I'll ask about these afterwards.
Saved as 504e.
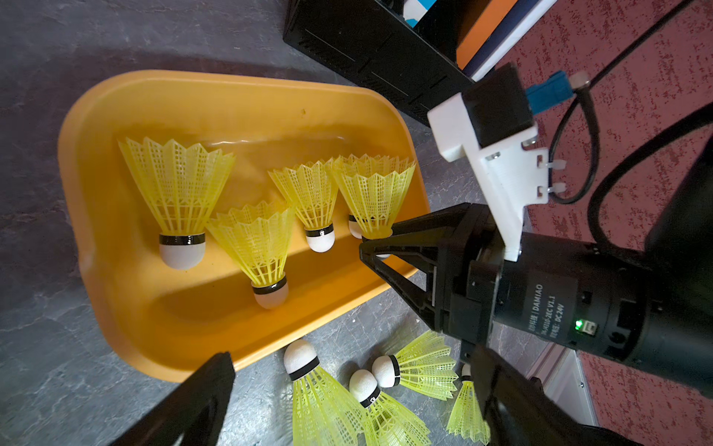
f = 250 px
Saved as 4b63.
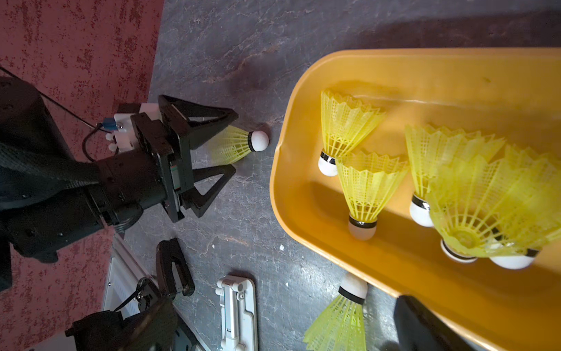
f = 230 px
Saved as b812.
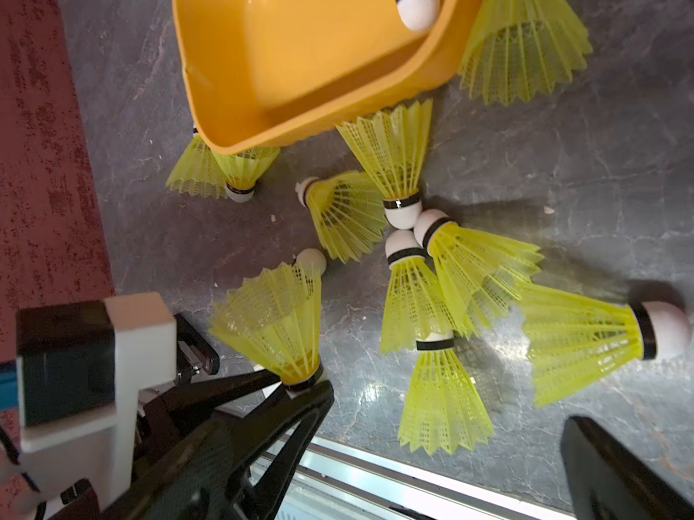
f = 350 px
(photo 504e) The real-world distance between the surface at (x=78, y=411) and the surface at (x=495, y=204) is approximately 0.266m.
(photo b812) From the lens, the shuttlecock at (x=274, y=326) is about 0.202m away.
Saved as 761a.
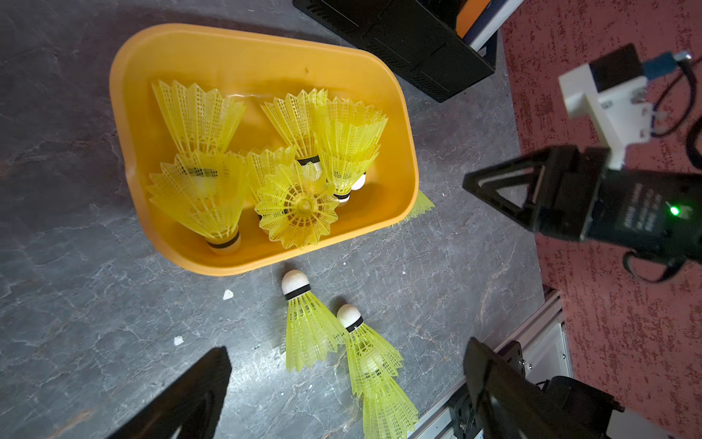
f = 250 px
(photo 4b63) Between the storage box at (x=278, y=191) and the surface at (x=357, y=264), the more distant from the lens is the storage box at (x=278, y=191).
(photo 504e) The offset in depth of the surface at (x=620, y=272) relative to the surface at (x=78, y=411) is -0.024m.
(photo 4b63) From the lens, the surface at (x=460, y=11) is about 0.207m away.
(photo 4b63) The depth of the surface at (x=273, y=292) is 0.313m.
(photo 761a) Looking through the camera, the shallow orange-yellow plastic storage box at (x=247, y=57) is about 0.204m away.
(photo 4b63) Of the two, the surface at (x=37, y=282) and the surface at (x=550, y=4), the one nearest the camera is the surface at (x=550, y=4).
